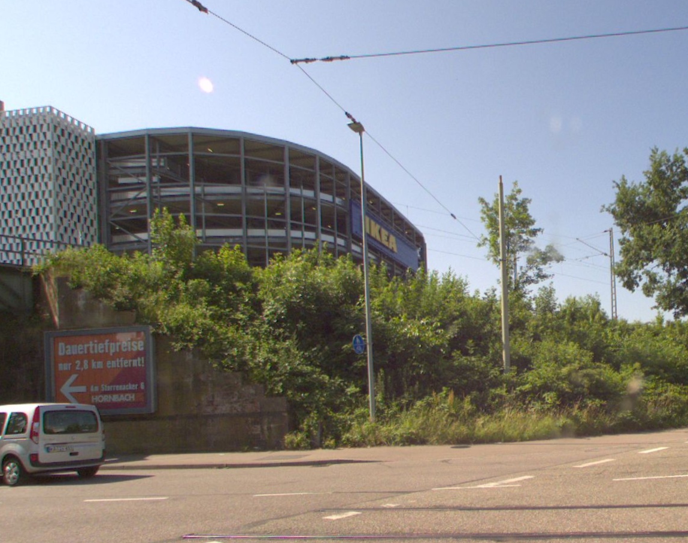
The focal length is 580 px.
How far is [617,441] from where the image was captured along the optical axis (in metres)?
15.6

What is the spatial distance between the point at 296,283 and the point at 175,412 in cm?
608

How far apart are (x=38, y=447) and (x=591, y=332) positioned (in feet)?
75.1

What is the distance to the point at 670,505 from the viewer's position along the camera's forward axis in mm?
6140

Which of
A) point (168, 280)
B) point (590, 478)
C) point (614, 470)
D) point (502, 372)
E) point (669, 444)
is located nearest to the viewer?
point (590, 478)

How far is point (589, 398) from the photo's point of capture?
19331mm

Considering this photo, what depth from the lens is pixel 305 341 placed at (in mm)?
22482

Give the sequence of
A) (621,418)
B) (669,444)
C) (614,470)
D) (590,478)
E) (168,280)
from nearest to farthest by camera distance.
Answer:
(590,478)
(614,470)
(669,444)
(621,418)
(168,280)

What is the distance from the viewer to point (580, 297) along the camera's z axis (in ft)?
126

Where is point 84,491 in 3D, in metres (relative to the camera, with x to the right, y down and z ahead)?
(-4.94, 4.36, 12.81)

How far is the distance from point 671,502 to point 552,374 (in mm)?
14278

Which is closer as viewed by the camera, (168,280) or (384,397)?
(384,397)

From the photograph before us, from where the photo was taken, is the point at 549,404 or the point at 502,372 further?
the point at 502,372

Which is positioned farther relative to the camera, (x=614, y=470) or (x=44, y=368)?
(x=44, y=368)

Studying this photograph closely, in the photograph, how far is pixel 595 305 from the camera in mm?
36291

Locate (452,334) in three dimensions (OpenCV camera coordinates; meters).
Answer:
(4.25, 2.33, 22.85)

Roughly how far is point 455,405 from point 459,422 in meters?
0.72

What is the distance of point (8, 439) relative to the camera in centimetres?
1472

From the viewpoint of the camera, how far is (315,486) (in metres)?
10.8

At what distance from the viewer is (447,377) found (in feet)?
66.2

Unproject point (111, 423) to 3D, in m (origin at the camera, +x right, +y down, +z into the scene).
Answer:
(-5.28, 3.67, 15.54)

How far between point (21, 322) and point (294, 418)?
10.5 meters

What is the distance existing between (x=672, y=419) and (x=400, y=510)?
18.9 meters
